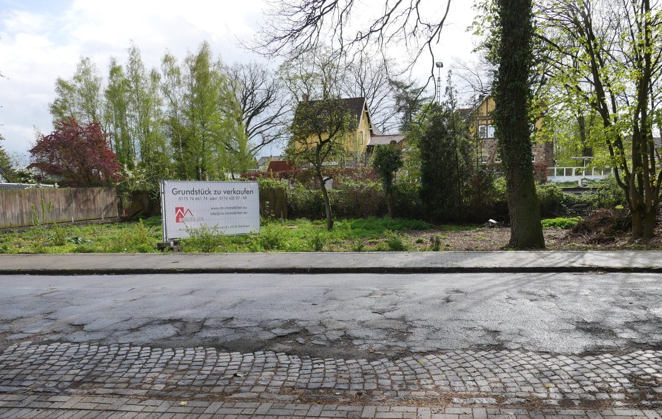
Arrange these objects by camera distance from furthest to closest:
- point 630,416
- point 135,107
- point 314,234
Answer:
1. point 135,107
2. point 314,234
3. point 630,416

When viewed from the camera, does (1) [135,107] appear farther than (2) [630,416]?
Yes

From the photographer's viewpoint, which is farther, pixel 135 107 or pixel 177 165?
pixel 135 107

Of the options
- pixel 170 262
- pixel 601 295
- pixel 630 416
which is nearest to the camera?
pixel 630 416

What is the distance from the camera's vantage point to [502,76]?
459 inches

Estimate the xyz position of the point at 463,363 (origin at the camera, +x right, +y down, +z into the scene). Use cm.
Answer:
(118, 138, 394)

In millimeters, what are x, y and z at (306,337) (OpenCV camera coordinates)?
(-261, 1382, 4770)

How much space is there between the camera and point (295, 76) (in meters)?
16.7

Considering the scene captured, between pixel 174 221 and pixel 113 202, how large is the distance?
54.4 ft

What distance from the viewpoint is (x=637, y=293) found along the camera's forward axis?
6.30 metres

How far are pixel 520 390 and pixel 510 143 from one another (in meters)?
9.64

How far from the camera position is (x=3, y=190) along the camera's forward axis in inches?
782

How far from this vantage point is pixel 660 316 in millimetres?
5086

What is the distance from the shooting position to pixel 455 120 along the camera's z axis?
67.4 ft

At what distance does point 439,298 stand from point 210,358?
345 centimetres

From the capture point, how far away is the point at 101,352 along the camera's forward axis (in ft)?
14.7

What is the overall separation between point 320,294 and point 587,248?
8.67m

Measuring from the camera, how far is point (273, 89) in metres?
47.8

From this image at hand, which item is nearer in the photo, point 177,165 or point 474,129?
point 474,129

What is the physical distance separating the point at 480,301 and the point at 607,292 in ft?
6.47

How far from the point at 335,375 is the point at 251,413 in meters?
0.87

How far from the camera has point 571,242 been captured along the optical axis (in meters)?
13.7

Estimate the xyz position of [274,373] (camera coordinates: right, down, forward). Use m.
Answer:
(-0.50, 1.44, 3.88)
